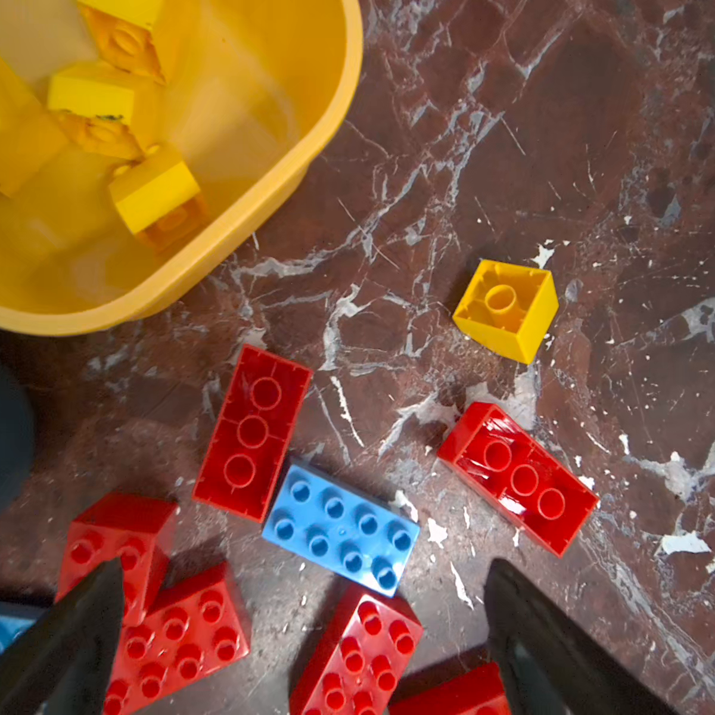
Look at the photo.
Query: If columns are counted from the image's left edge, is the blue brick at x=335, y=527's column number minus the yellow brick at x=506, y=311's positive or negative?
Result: negative
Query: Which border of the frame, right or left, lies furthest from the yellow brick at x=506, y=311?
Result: left
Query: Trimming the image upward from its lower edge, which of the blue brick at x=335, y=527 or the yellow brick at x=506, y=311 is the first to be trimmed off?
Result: the blue brick
